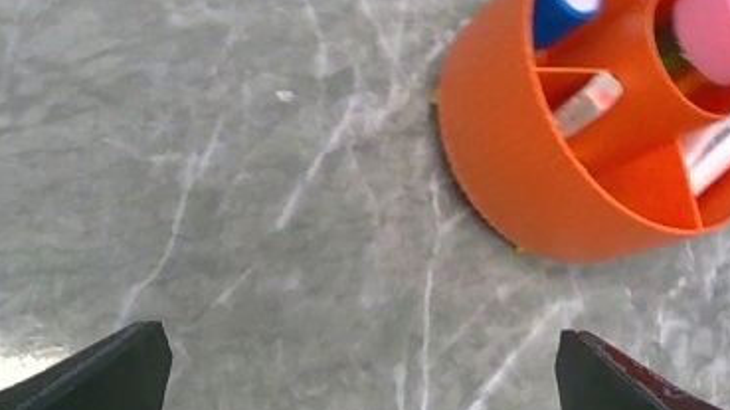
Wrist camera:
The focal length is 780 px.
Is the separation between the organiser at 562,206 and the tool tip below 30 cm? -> Yes
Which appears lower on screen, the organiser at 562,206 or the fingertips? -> The fingertips
